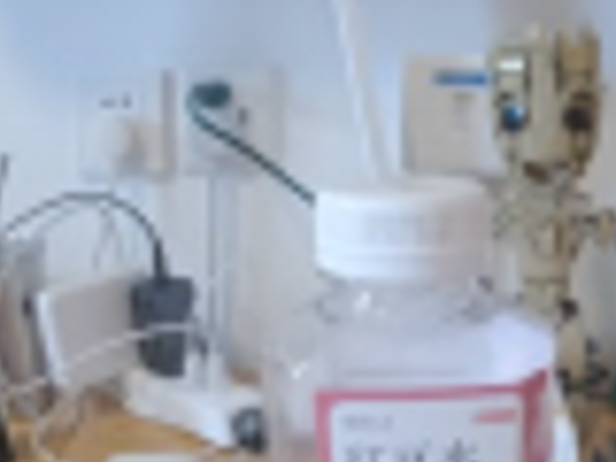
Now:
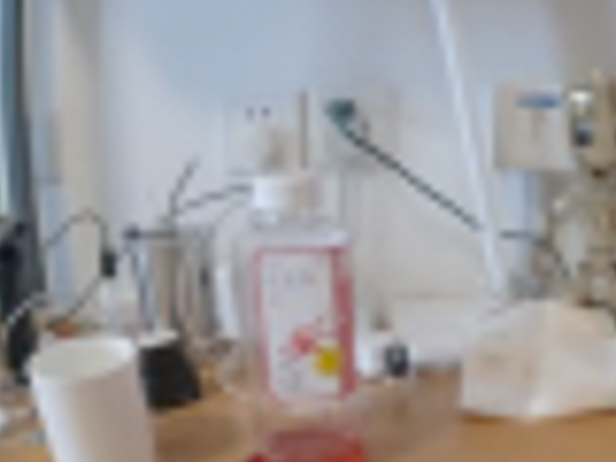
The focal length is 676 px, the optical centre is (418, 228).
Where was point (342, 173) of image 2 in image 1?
[213, 177]
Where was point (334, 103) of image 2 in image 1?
[202, 87]
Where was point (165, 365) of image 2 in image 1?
out of view
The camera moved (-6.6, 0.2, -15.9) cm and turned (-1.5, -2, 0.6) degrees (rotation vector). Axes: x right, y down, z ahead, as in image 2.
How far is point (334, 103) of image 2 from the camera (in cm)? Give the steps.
Same point in image 1: (202, 87)
Lens distortion: too large to triangulate
Estimated depth ≈ 65.1 cm
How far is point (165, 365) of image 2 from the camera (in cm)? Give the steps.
Same point in image 1: out of view, so can't triangulate
Estimated depth ≈ 50.4 cm
